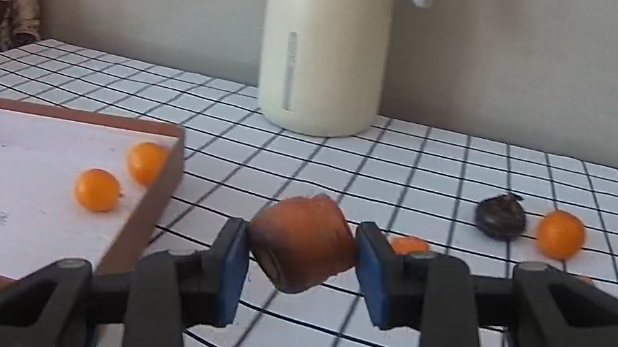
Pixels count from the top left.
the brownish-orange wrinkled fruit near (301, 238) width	3 cm
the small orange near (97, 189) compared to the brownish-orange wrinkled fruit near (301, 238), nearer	The brownish-orange wrinkled fruit
